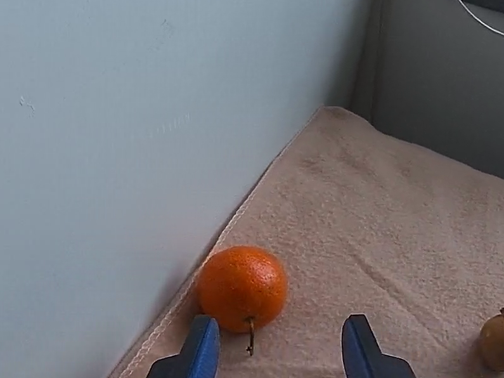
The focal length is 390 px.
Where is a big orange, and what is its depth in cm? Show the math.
Location: (244, 283)
Edges: (205, 262), (277, 314)
Size in pixels = sqrt((277 - 205)^2 + (314 - 262)^2) = 89 px
True size ≈ 3.6 cm
Distance from the camera = focal length * true size / size in pixels = 390 * 3.6 / 89 = 15.8 cm
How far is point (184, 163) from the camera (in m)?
0.136
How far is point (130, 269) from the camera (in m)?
0.125
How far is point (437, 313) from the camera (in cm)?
18.2
